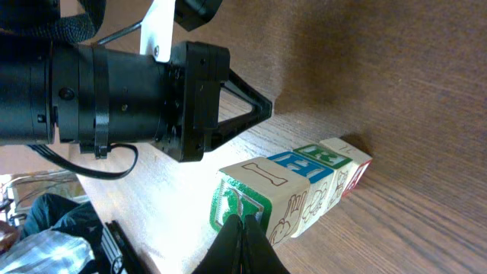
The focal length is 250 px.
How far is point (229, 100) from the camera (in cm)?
27.0
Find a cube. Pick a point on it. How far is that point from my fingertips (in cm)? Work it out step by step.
Where the fingertips would meet: at (240, 226), depth ≈ 9.5 cm
Cube: at (261, 190), depth ≈ 9.8 cm
Forward = object depth − fingertip depth = 9.8 − 9.5 = 0.3 cm
Right of the fingertips ≈ 0.8 cm
Down from the fingertips ≈ -1.3 cm
Distance = √(forward² + right² + down²) = √(0.3² + 0.8² + (-1.3)²) = 1.6 cm
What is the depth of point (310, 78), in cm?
20.5
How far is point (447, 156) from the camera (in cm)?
14.8
